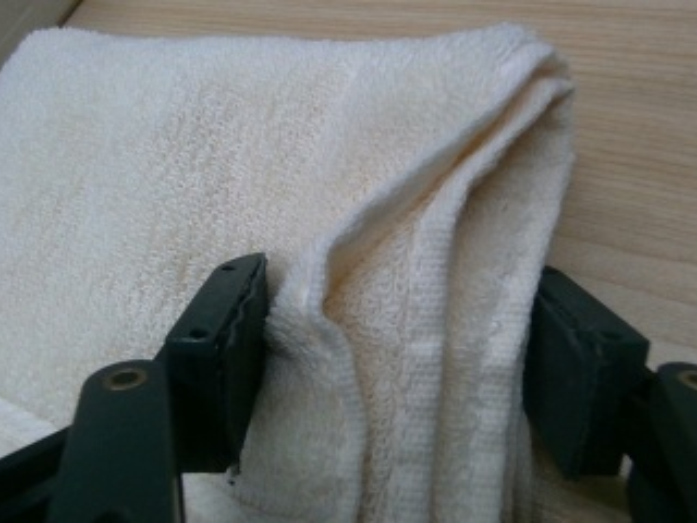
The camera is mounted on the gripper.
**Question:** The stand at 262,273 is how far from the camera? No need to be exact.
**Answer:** Not in view

**Question:** Find how much deeper the surface at 22,214 is than the surface at 565,463 in this image. No need to be exact.
**Answer:** 2 inches

**Question:** At what distance from the camera does the surface at 306,201 appear? No need to be exact.
**Answer:** 4 inches

